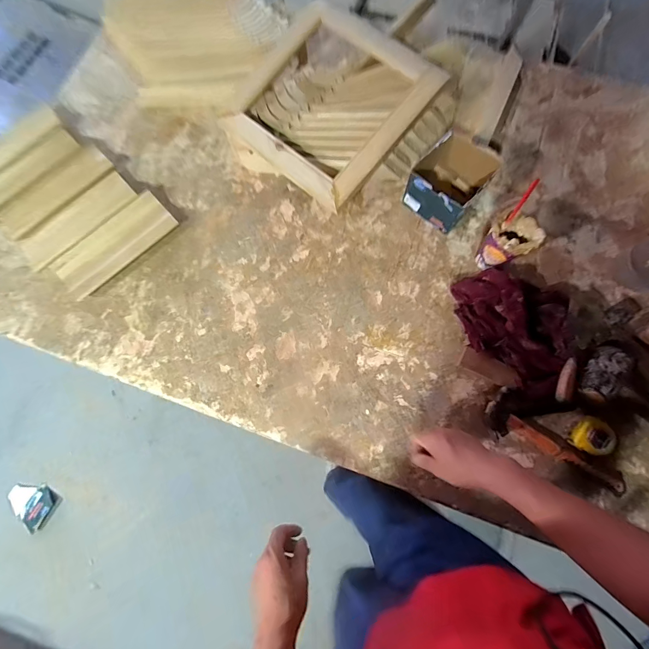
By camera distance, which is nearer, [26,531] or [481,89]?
[481,89]

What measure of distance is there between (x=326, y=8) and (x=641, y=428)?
45.56 inches

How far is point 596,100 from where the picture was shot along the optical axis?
33.39 inches

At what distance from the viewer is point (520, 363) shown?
2.218 feet

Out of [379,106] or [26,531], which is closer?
[379,106]

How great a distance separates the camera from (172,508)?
1.360 m

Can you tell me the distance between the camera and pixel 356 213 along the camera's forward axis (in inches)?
31.83

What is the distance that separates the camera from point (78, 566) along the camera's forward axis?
1268mm

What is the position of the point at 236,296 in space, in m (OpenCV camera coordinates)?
(-0.195, -0.063, 0.770)

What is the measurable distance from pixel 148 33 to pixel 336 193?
690mm

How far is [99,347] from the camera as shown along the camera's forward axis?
74.6 centimetres

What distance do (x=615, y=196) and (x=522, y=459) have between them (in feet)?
2.122

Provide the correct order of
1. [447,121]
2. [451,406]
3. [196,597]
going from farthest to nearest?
[196,597], [447,121], [451,406]

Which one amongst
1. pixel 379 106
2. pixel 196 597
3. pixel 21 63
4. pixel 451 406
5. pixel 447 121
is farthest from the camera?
pixel 21 63

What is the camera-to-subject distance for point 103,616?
48.26 inches

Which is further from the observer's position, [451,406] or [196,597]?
[196,597]

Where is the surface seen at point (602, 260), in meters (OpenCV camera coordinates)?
(0.627, -0.145, 0.779)

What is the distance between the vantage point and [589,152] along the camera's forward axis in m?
0.839

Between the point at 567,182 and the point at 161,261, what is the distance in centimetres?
96.4

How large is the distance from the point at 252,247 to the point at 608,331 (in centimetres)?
76.8

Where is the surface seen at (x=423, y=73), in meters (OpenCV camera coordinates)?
(0.210, -0.535, 0.738)

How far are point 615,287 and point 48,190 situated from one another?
1.292 meters

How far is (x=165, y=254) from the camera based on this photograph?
2.586ft
